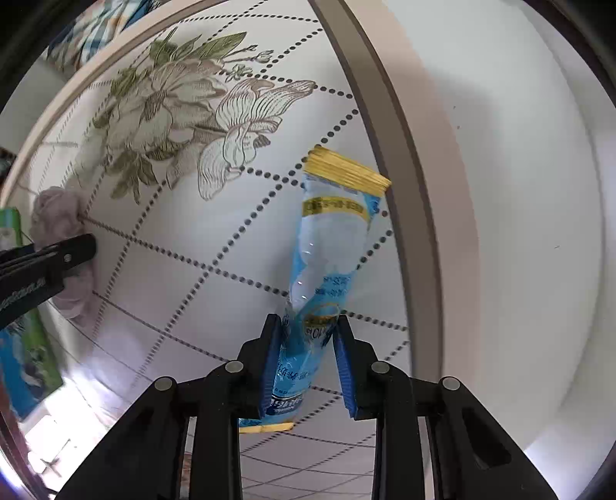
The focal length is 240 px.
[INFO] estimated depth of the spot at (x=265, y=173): 11cm
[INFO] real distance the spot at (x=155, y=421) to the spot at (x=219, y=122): 13cm
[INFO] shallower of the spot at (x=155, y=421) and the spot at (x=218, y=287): the spot at (x=155, y=421)
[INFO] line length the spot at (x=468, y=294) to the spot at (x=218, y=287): 14cm
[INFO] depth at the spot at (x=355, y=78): 10cm
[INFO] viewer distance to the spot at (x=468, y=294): 12cm
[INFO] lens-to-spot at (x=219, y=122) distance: 10cm
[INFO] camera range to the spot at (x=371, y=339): 12cm
